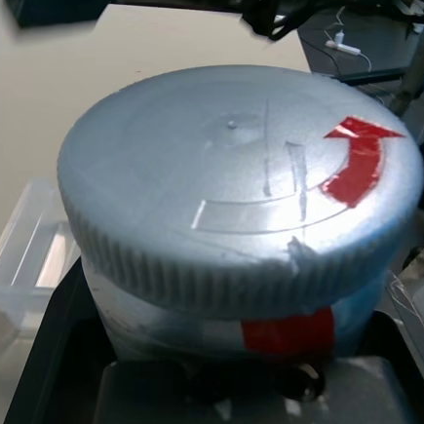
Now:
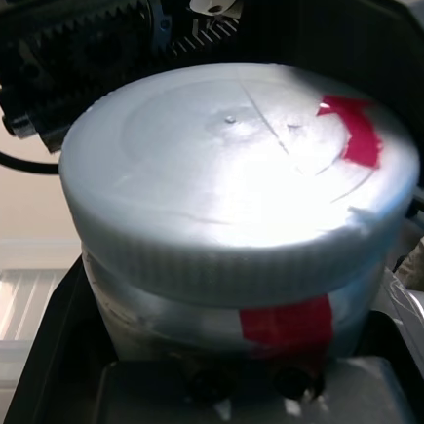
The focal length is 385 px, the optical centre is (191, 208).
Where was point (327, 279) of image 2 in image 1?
on the gripper
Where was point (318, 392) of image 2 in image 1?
on the gripper
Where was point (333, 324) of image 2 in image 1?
on the gripper
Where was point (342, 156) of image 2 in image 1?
moved
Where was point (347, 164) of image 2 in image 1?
moved
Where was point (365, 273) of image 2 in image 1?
on the gripper
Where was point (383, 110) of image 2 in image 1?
on the gripper
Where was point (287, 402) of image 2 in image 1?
on the gripper
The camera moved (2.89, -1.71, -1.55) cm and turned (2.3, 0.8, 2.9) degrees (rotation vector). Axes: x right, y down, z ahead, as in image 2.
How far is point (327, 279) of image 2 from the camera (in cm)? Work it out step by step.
Same point in image 1: it moves with the camera, so can't triangulate
Depth ≈ 5.8 cm
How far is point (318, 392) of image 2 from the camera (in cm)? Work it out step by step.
Same point in image 1: it moves with the camera, so can't triangulate
Depth ≈ 6.0 cm
